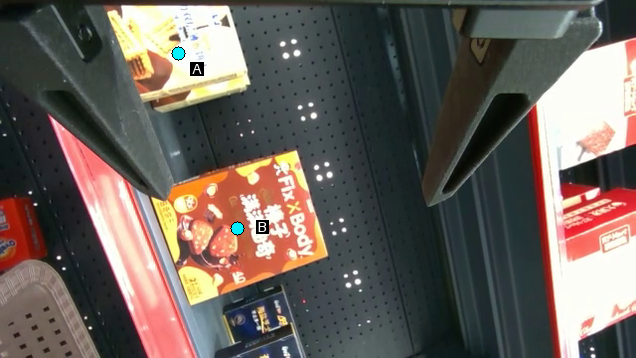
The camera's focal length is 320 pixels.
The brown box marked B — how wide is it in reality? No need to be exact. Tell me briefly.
The brown box marked B is roughly 17 centimetres across.

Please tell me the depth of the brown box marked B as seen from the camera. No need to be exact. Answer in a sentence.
The estimated depth of the brown box marked B from the camera is 37 centimetres.

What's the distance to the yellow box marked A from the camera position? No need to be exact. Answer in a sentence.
Relative to the camera, the yellow box marked A sits at a depth of 35 centimetres.

